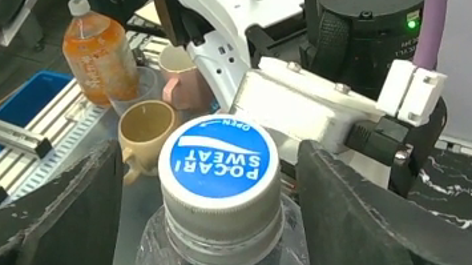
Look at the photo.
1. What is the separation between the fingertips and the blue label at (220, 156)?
Roughly 26 millimetres.
